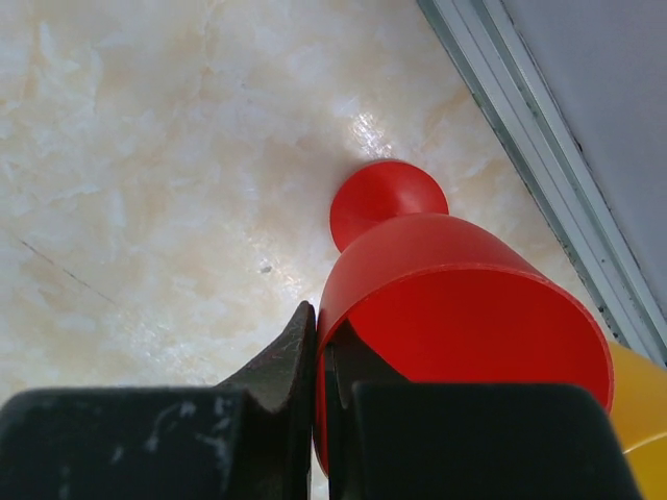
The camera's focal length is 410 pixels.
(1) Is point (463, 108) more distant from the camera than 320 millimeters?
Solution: No
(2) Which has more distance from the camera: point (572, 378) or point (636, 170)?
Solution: Probably point (636, 170).
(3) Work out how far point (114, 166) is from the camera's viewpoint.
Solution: Maybe 244 millimeters.
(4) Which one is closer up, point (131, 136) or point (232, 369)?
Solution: Point (131, 136) is closer to the camera.
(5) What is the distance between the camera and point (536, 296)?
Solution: Close to 131 millimeters.
